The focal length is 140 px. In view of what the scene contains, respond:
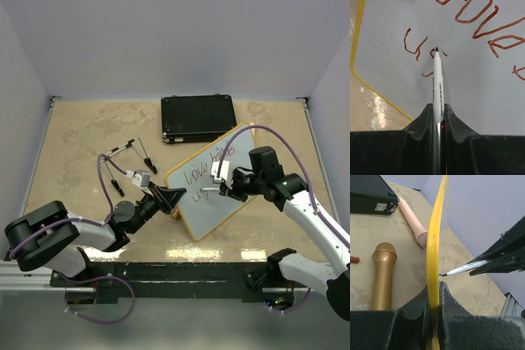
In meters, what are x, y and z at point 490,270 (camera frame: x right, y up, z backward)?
(0.092, -0.013, -0.243)

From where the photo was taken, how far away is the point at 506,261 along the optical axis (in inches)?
8.17

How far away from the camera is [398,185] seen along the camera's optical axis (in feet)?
2.136

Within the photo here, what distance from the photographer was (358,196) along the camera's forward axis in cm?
34.1

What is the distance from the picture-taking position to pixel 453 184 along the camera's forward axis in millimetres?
705

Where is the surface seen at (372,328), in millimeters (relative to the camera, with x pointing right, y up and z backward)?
(-18, -18, -39)

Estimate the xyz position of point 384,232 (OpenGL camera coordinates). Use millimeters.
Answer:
(-144, 82, -398)

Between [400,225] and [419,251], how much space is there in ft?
0.360

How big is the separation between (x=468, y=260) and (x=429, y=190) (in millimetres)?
469

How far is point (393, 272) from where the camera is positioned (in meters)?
0.332

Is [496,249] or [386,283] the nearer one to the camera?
[496,249]

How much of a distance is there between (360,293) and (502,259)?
24.8 centimetres

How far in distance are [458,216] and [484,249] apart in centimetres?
21.1

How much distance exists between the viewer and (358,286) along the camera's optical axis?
0.262 metres

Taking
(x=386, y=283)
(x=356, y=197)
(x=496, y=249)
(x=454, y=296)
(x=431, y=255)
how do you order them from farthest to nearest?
(x=454, y=296)
(x=356, y=197)
(x=386, y=283)
(x=496, y=249)
(x=431, y=255)

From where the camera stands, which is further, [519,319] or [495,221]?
[495,221]

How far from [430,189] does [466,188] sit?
22.1 centimetres

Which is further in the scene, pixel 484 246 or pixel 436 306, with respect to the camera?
pixel 484 246

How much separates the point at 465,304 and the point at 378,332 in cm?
40.8

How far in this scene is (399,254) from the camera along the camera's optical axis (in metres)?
0.378

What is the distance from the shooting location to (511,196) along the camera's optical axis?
0.573 meters

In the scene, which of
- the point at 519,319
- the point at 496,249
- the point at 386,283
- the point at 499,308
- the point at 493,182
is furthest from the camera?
the point at 493,182

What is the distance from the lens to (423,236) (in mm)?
435
